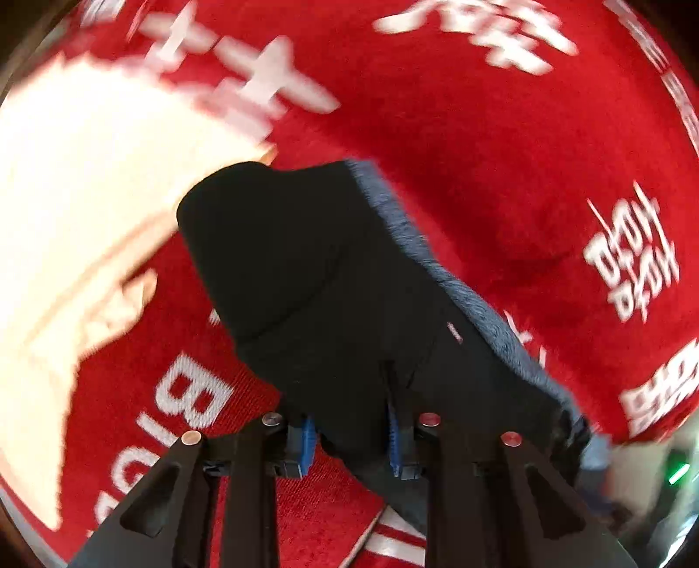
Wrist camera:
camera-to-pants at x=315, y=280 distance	5.2 inches
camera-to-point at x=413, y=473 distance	2.6 inches
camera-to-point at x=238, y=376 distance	4.9 inches
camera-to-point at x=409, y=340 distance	6.3 inches
